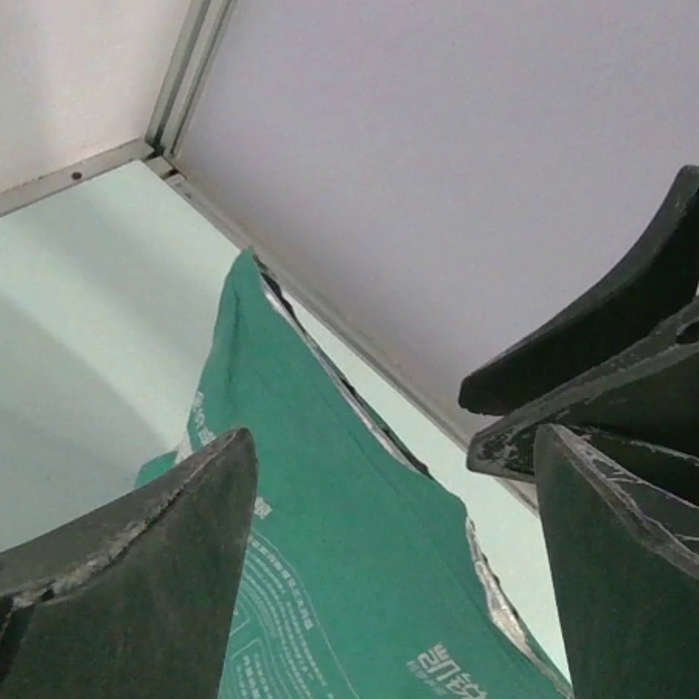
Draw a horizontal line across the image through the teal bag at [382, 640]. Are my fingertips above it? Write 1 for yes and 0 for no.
1
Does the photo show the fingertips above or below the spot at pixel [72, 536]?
above
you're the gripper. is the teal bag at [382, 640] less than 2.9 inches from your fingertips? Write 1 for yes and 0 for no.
0
